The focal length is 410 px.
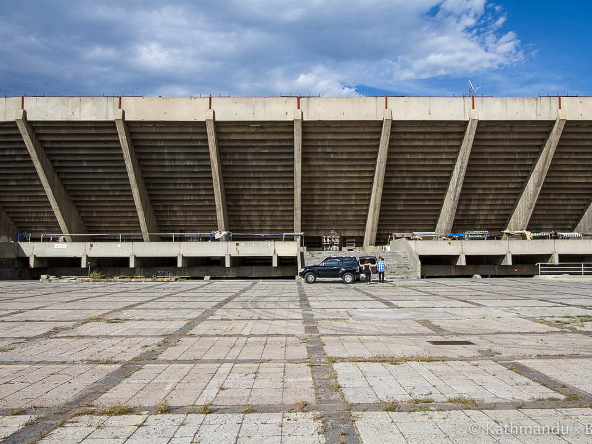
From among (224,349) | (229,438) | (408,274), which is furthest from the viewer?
(408,274)

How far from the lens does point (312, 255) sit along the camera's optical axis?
2781 cm

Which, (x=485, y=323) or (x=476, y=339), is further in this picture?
(x=485, y=323)

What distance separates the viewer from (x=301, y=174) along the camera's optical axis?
27.8 m

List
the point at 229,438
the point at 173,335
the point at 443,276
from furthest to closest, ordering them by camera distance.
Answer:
the point at 443,276 > the point at 173,335 > the point at 229,438

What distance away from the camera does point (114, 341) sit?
25.7 ft

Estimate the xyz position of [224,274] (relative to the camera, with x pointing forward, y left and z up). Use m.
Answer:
(29.88, 5.24, -3.80)

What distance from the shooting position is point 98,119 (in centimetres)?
2480

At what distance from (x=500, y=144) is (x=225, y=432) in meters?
27.3

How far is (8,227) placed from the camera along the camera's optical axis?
3020 cm

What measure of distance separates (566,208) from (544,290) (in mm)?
15921

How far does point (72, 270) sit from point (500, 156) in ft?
101

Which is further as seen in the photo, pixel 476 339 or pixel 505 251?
pixel 505 251

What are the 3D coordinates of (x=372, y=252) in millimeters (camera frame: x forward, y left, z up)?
(27823, -5278, -2092)

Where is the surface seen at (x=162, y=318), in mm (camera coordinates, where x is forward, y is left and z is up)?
(10472, 3402, -2462)

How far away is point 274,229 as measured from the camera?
3158 cm

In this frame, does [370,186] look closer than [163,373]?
No

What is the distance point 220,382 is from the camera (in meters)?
5.28

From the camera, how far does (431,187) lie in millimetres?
28303

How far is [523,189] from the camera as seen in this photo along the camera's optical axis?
27939 mm

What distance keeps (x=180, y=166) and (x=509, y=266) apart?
79.7ft

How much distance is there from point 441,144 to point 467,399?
24.0 m

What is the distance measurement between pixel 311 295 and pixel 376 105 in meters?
13.9
